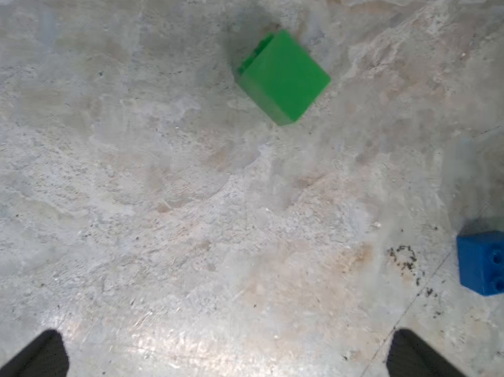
the blue brick seen at <492, 254> lateral side: Right
distance from fingertips to the green brick seen at <282, 79>: 13 centimeters
